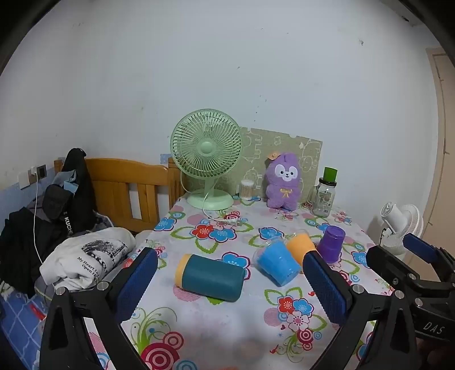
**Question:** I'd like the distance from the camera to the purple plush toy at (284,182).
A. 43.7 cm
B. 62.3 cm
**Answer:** B

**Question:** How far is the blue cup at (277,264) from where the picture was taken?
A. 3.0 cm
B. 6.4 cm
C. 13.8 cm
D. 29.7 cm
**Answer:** D

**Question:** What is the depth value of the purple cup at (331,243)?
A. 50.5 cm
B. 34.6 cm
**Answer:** B

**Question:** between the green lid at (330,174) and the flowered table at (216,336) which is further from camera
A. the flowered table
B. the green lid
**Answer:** B

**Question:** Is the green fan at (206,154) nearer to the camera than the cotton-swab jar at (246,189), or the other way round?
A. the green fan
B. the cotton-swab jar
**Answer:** A

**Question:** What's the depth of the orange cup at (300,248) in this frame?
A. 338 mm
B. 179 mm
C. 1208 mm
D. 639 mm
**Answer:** A

